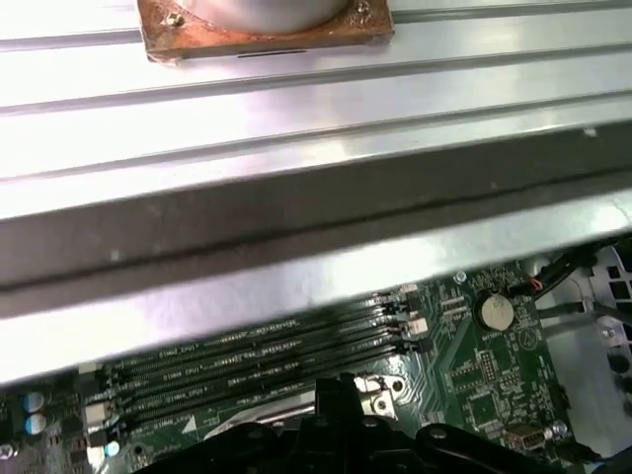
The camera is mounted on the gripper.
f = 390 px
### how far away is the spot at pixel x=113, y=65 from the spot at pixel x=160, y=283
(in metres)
0.225 meters.

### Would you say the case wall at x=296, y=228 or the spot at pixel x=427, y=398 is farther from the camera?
The spot at pixel x=427, y=398.

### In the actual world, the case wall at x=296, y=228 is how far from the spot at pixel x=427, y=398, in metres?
0.186 meters.

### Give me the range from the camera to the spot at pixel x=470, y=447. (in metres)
0.099 meters.

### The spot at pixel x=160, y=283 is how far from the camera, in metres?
0.048 meters.

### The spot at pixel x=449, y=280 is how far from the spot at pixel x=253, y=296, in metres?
0.191 meters.

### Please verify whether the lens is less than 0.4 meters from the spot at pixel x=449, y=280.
Yes.

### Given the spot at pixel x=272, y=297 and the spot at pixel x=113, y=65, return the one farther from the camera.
The spot at pixel x=113, y=65.

